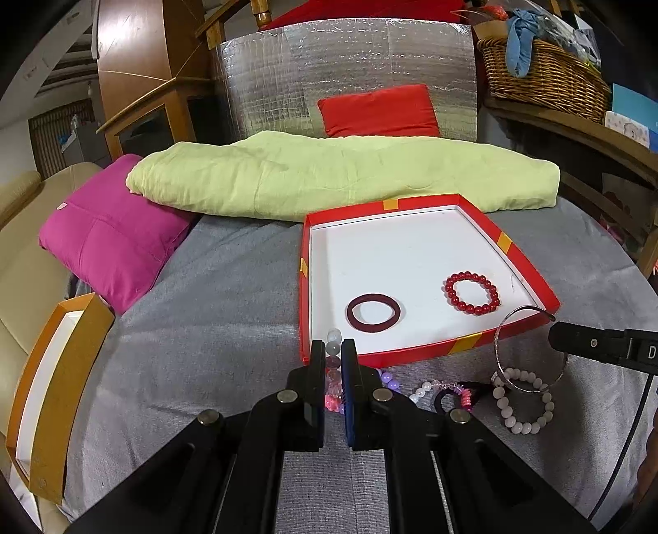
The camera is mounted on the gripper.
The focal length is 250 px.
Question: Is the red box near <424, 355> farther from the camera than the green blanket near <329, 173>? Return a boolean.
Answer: false

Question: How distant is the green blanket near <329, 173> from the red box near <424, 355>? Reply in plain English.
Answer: Looks like 32 cm.

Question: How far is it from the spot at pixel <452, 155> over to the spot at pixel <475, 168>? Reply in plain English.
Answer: My estimate is 6 cm.

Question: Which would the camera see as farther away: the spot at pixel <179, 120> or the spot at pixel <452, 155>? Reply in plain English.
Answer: Probably the spot at pixel <179, 120>.

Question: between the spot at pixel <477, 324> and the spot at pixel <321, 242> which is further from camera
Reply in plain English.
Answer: That would be the spot at pixel <321, 242>.

